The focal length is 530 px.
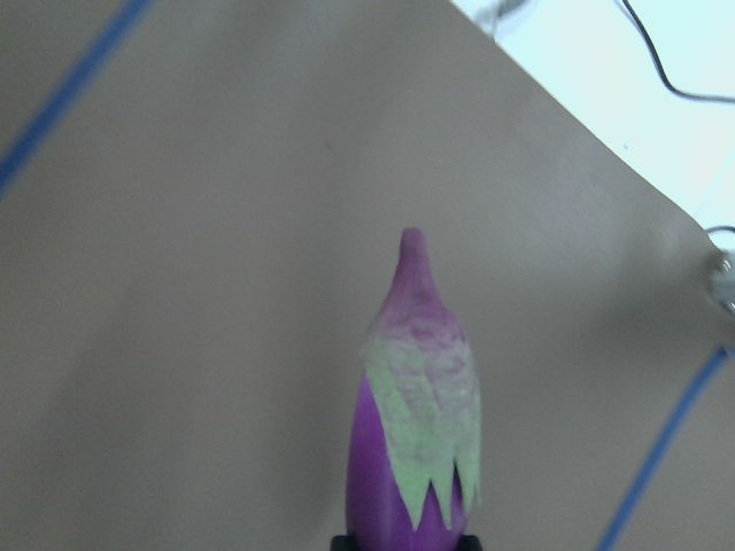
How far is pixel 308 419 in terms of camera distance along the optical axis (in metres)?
0.30

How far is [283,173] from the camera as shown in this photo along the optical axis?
0.992 feet

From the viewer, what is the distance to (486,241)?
325mm

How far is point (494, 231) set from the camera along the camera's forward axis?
326 mm

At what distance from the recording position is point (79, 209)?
11.10 inches

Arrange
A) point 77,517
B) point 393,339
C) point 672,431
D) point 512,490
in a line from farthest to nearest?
point 672,431, point 512,490, point 77,517, point 393,339

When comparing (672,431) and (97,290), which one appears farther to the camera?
(672,431)

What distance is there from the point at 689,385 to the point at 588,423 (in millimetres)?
77

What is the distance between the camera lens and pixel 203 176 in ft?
0.96

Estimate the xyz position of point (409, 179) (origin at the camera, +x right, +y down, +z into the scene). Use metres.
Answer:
(0.025, -0.058, 0.316)

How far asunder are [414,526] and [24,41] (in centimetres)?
30.6

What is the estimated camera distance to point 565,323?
335 mm

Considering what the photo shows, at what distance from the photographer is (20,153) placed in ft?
0.91

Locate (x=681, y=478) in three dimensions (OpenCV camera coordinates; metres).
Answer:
(0.206, 0.132, 0.348)

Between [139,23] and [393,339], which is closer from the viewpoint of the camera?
[393,339]

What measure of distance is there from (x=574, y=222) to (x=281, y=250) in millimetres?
184

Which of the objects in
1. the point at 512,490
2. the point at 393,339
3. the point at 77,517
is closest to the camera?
the point at 393,339

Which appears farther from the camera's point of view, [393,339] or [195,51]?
[195,51]

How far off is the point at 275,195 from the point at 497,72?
0.16 m

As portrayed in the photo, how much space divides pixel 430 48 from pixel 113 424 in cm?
27.9

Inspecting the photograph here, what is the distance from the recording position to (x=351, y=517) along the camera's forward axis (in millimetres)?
124

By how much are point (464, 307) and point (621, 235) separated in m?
0.12

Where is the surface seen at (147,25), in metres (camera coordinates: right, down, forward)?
(-0.120, -0.137, 0.289)
